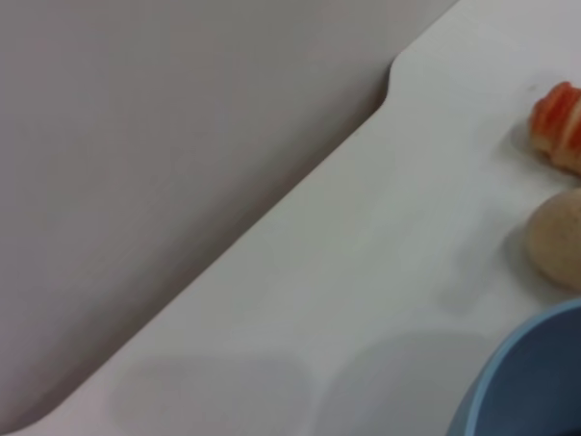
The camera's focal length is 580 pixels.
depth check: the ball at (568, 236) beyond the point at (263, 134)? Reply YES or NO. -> NO
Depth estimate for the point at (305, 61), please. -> 377 mm
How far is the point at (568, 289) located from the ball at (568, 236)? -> 39 mm
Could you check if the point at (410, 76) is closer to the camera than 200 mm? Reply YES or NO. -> NO
